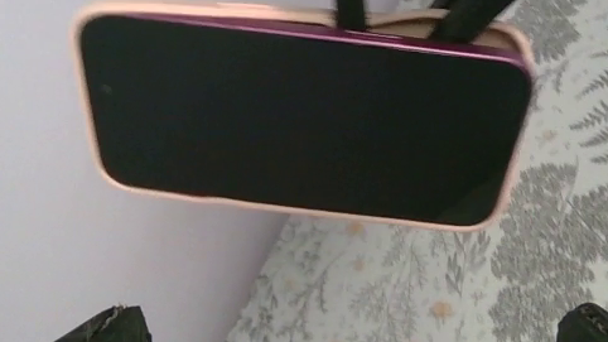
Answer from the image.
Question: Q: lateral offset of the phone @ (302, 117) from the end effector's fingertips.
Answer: 0.016 meters to the left

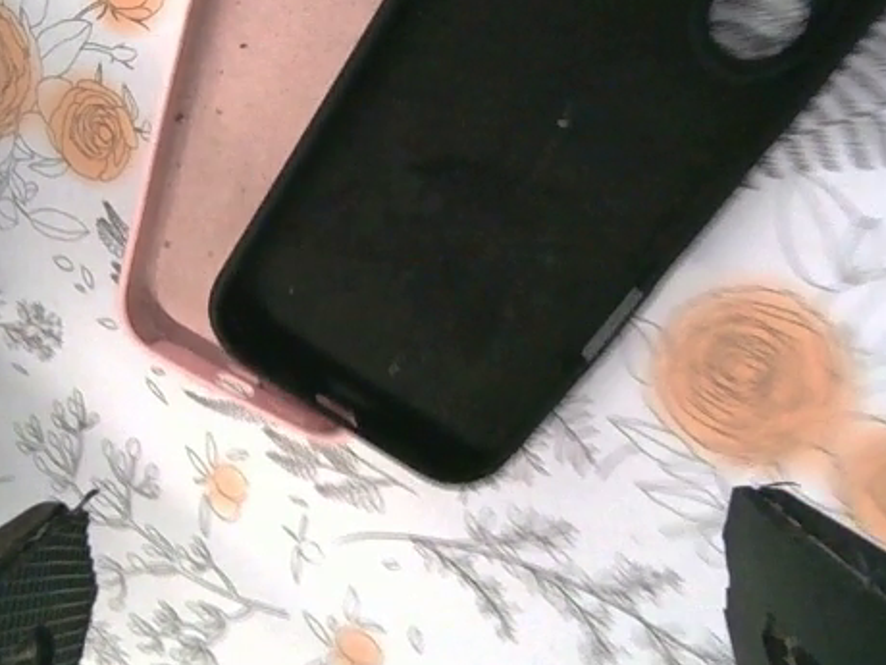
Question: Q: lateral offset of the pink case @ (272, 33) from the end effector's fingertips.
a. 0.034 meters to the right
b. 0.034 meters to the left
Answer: b. 0.034 meters to the left

